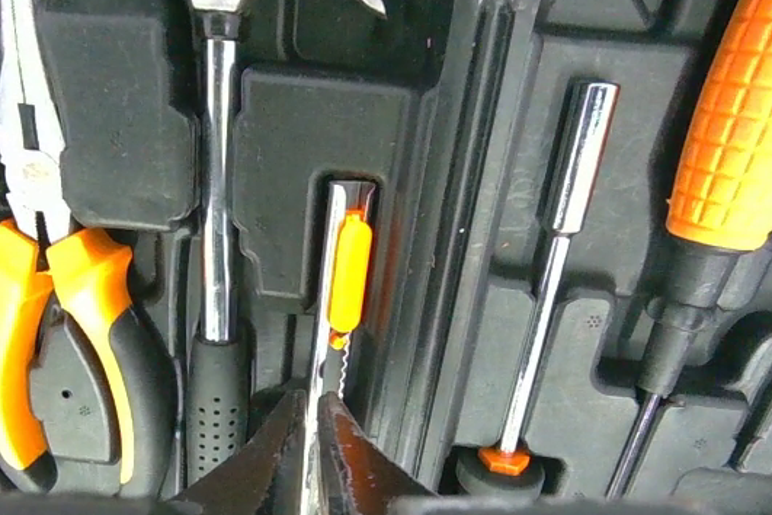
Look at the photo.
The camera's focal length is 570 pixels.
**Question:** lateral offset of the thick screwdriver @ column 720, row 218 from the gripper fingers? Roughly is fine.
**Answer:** Estimate: 9 centimetres right.

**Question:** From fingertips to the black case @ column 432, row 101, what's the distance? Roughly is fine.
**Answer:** The fingertips are 8 centimetres from the black case @ column 432, row 101.

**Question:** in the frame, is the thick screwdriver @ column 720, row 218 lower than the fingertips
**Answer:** No.

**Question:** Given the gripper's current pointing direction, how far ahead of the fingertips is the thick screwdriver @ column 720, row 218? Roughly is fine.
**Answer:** 2 centimetres.

